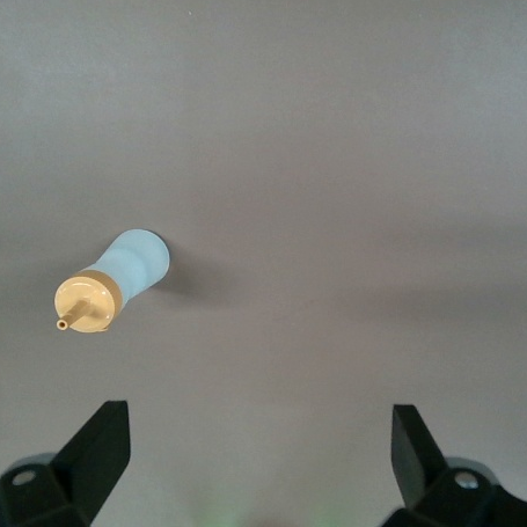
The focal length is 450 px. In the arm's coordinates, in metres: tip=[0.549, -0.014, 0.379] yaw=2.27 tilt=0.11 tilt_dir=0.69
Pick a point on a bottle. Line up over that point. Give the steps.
Bottle: pixel (90, 298)
Going straight down, the gripper lands at: (281, 228)
Offset right in the image ≈ -0.163 m
Offset up in the image ≈ -0.030 m
Image right, in the arm's axes = (cos(yaw), sin(yaw)) = (cos(2.27), sin(2.27)) = (-0.644, 0.765)
Image up, in the arm's axes = (-sin(yaw), cos(yaw)) = (-0.765, -0.644)
Move = offset right · image right + offset up · image up = -0.163 · (-0.644, 0.765) + (-0.030) · (-0.765, -0.644) = (0.128, -0.105) m
New position = tip + move = (0.549, -0.014) + (0.128, -0.105) = (0.677, -0.119) m
Distance to move = √(0.128² + (-0.105)²) = 0.166 m
Lined up before moving (within 0.02 m)? 0.166 ≥ 0.02, so no
